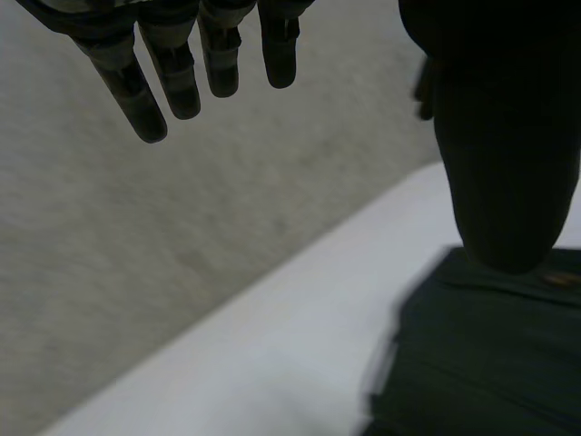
distance point <304, 47> to point <430, 242> (centimetres): 47.6
which nearer point <161, 195> vs point <285, 170>: point <161, 195>
estimated depth of point <55, 331> (centimetres): 52.5
Distance (point <55, 331>, point <285, 170>) (centimetres): 47.2
depth reading for point <430, 242> (centimetres): 54.8
